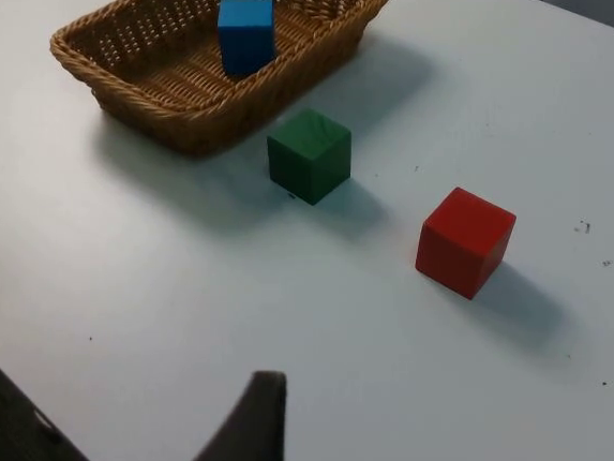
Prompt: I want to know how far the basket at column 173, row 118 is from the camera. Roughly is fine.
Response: 0.51 metres

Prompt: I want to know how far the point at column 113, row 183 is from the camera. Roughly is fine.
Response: 0.56 metres

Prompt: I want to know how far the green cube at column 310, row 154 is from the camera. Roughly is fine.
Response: 0.51 metres

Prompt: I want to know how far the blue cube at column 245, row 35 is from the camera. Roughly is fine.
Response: 0.61 metres

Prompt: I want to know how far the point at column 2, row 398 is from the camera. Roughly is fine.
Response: 0.47 metres

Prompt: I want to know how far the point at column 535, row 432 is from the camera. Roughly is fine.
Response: 0.41 metres

